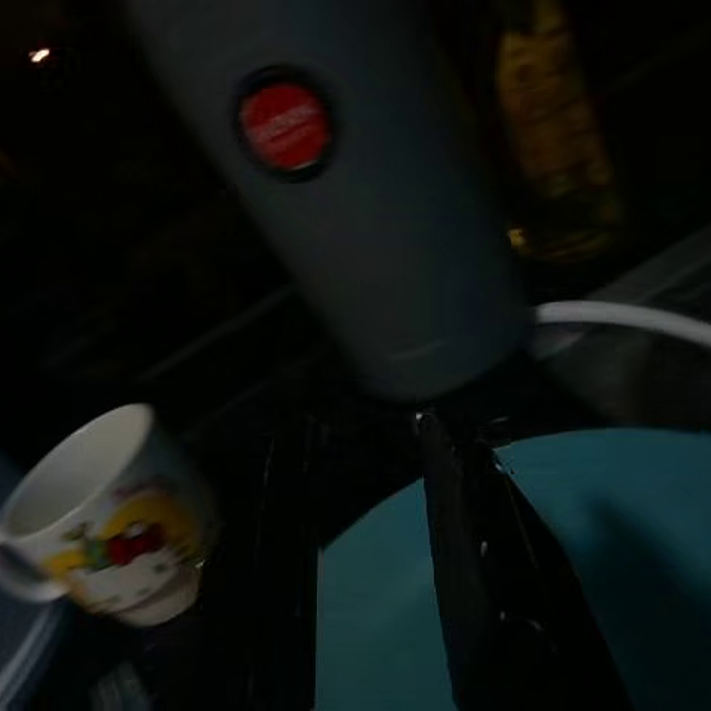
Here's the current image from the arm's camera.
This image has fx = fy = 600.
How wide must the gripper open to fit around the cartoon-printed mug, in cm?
11.4 cm
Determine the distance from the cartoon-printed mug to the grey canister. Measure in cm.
17.5 cm
